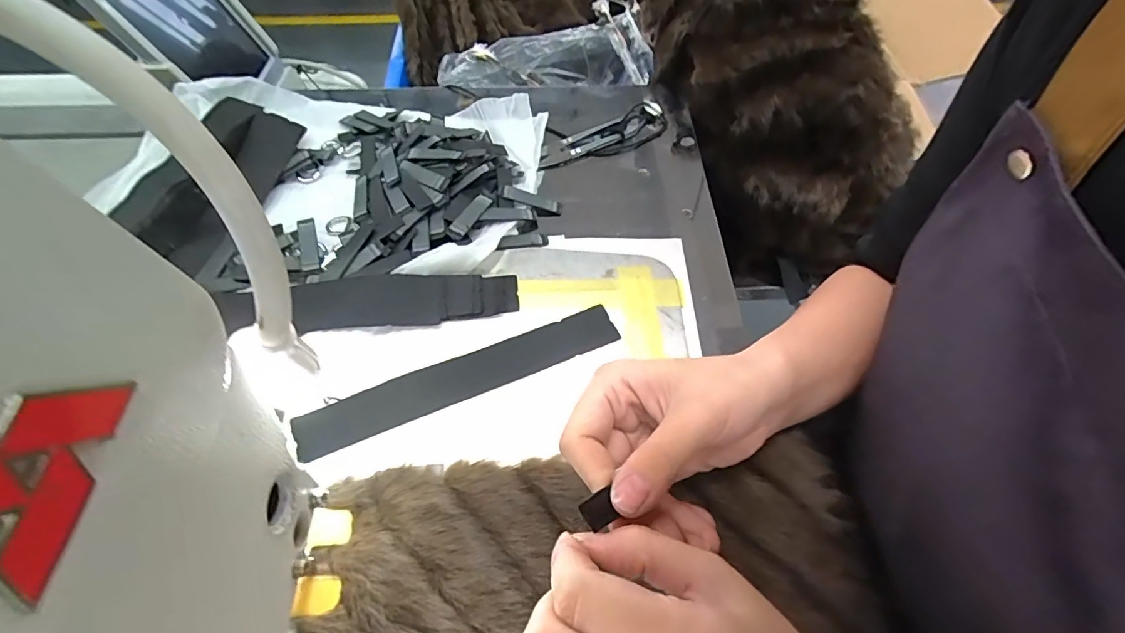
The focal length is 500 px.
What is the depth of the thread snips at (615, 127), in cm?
43.8
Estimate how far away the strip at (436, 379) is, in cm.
31.3
